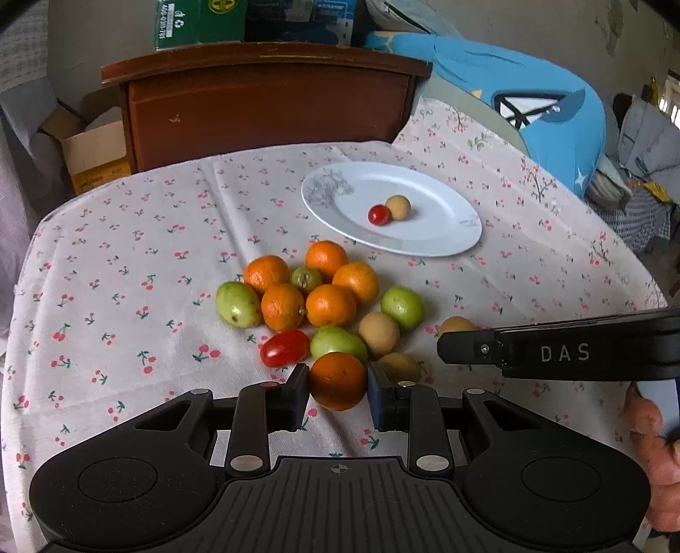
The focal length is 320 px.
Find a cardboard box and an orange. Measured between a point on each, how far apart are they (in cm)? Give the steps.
Cardboard box: pixel (96, 153), depth ≈ 38.1 cm
Orange: pixel (337, 376), depth ≈ 13.5 cm
Gap in the image plane ≈ 49.9 cm
Depth gap = 38.1 - 13.5 = 24.6 cm
Total distance = √(gap in the image plane² + depth gap²) = √(49.9² + 24.6²) = 55.6 cm
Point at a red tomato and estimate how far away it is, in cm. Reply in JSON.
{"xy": [284, 348], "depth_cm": 18.5}
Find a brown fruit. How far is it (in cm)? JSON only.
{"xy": [398, 207], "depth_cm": 31.2}
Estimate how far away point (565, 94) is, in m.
0.252
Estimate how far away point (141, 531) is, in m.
0.035
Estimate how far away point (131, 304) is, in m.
0.207
